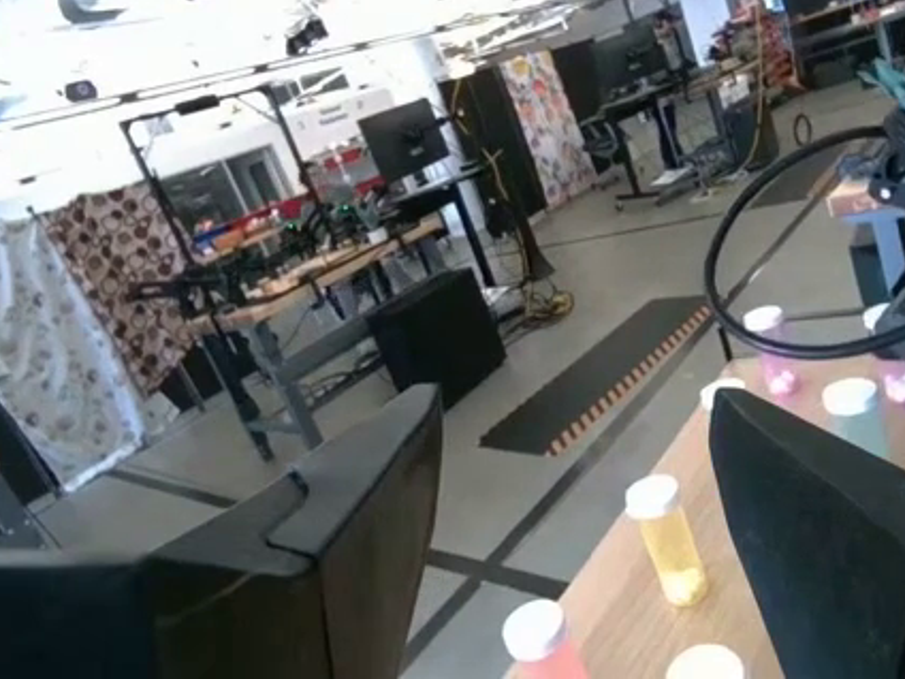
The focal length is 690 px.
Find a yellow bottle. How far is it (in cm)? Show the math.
Pixel: (654, 496)
Endpoints: (646, 479), (685, 606)
Span in the image = √((685 - 646)² + (606 - 479)²) = 133 px
Actual span ≈ 6.7 cm
Distance = focal length · actual span / span in the image = 690 · 6.7 / 133 = 34.8 cm
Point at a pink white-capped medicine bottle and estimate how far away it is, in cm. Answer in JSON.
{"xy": [538, 645], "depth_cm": 27.8}
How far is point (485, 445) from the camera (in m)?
2.904
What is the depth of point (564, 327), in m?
3.941
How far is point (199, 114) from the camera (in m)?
4.268
